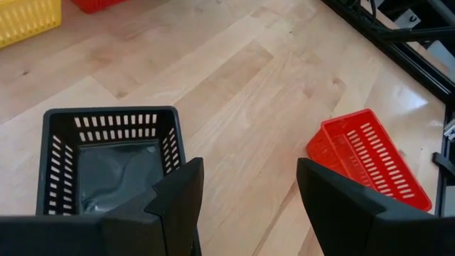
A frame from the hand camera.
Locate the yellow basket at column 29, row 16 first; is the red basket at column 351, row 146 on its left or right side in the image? right
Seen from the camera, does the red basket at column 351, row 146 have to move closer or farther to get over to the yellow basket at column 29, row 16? closer
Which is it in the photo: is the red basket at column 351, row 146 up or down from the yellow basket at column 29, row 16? down
